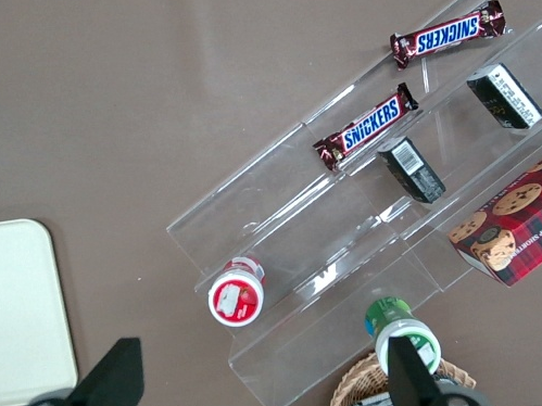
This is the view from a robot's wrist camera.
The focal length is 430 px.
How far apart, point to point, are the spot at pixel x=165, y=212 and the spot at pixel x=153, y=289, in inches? approximately 4.2 inches
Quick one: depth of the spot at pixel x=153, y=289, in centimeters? approximately 59.7 centimeters
